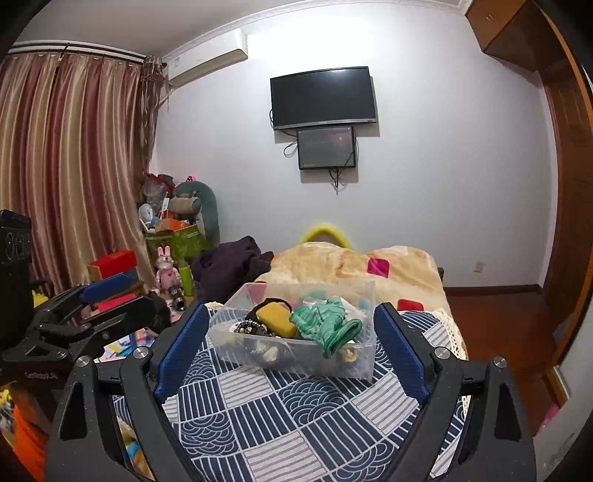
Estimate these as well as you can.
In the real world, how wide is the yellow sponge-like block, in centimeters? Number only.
4.2

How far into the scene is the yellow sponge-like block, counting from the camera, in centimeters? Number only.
34.3

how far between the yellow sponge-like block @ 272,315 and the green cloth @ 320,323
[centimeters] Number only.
9.2

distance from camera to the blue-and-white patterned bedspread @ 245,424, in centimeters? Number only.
22.1

